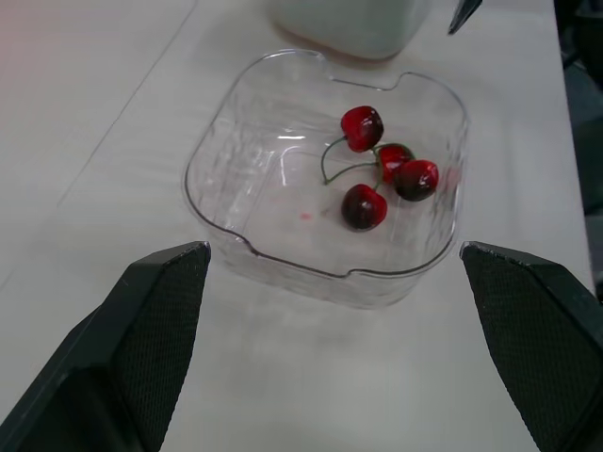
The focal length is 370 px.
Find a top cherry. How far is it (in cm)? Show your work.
Pixel: (361, 122)
Edges: (355, 107), (371, 147)
Span in pixels = √((371 − 355)² + (147 − 107)²) = 43 px
Real span ≈ 3.1 cm
Depth = focal length × real span ÷ span in pixels = 370 × 3.1 ÷ 43 = 26.7 cm
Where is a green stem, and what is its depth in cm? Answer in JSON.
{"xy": [334, 143], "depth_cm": 30.5}
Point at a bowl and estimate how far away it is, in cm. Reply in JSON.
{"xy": [268, 214], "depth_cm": 27.3}
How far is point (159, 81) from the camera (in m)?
0.342
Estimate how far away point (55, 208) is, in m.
0.271
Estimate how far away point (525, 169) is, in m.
0.299
